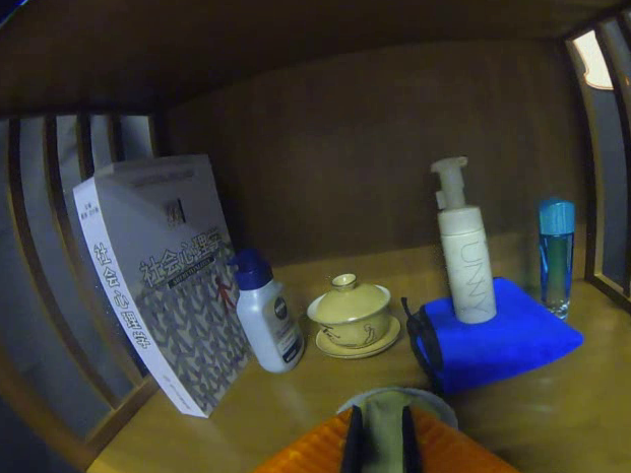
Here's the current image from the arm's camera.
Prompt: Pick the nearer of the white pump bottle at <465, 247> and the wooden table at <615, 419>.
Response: The wooden table is nearer.

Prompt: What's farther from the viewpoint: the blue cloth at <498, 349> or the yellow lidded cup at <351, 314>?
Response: The yellow lidded cup is deeper.

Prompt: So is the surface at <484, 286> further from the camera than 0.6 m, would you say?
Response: no

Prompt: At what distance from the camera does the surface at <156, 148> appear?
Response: Somewhere near 0.407 m.

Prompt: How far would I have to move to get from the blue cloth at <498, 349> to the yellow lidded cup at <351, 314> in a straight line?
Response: About 0.131 m apart.

